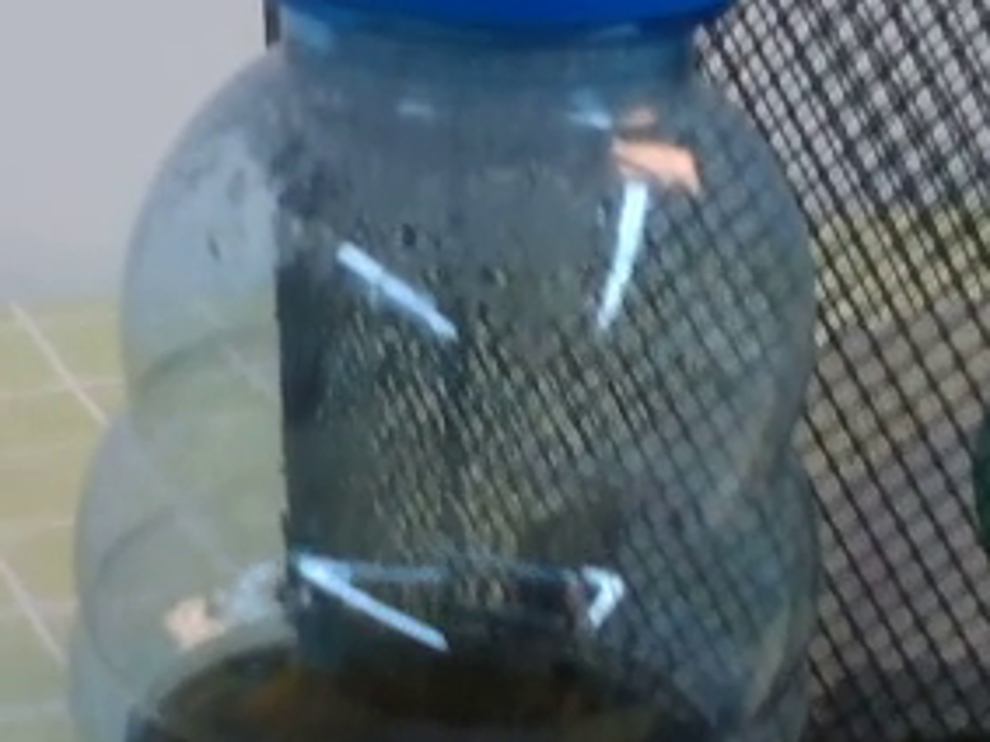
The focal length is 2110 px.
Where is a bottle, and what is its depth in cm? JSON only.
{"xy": [446, 533], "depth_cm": 18.0}
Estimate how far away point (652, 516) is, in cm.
18.4
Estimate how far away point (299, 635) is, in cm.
18.4
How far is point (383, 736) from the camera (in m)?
0.18
